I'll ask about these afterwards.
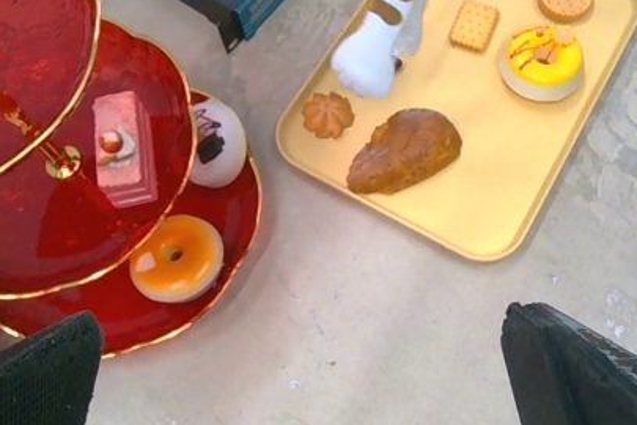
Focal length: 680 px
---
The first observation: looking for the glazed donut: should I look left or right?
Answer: Left.
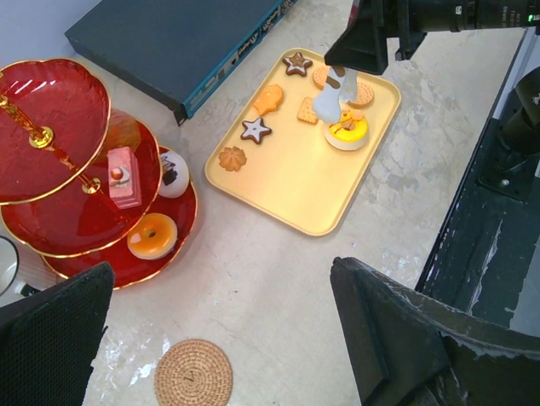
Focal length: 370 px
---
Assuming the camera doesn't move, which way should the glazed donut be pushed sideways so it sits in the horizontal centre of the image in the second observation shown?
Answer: Right.
